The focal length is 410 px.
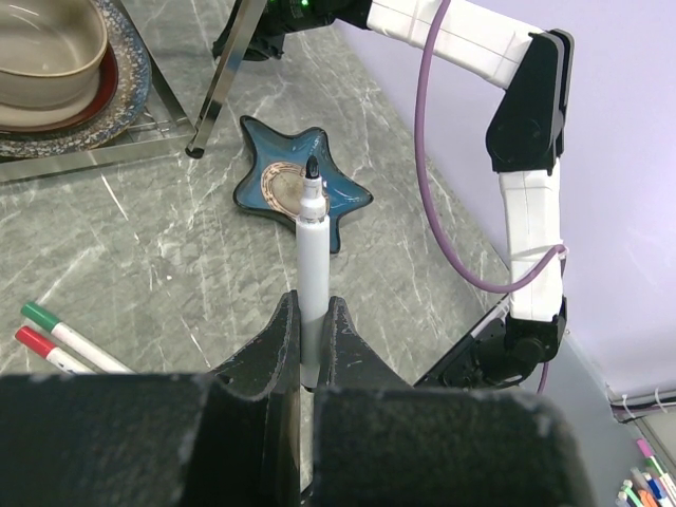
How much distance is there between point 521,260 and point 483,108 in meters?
0.420

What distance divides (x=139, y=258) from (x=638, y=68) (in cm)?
74.6

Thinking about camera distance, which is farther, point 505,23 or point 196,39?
point 196,39

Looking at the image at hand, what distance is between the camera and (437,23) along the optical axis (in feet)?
1.396

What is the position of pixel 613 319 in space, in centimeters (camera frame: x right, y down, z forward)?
(51.2, 11.7, 75.8)

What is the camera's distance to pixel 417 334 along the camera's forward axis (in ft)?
1.933

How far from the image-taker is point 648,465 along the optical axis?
0.732 meters

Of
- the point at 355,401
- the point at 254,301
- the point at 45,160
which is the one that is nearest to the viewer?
the point at 355,401

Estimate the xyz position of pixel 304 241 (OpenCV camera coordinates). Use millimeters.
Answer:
(-9, -4, 113)

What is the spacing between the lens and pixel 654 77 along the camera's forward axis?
0.611 metres

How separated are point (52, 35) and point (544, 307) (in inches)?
24.42

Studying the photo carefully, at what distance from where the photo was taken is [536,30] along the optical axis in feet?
1.326

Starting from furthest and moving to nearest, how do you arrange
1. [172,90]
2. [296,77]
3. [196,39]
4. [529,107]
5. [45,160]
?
1. [296,77]
2. [196,39]
3. [172,90]
4. [529,107]
5. [45,160]

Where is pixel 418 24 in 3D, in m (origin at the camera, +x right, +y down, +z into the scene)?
(0.089, -0.249, 0.442)

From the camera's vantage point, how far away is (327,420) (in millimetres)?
33

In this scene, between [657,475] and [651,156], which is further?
[657,475]

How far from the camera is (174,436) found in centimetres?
3.2

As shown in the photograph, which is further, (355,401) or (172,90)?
(172,90)

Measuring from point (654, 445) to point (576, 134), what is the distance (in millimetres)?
603

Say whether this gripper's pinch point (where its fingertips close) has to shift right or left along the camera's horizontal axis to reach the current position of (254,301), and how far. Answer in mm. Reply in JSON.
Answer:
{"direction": "left", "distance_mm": 89}

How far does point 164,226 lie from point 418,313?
1.204 feet

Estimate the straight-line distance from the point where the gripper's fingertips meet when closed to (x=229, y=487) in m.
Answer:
0.104

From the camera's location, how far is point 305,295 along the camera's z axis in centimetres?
12.2

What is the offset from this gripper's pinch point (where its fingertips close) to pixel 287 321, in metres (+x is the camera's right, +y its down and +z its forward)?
(-0.008, 0.000, -0.035)

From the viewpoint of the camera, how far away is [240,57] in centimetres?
41.6

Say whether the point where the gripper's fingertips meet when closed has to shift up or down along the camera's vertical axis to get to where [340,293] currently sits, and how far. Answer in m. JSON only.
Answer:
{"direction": "down", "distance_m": 0.031}

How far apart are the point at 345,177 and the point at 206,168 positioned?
196mm
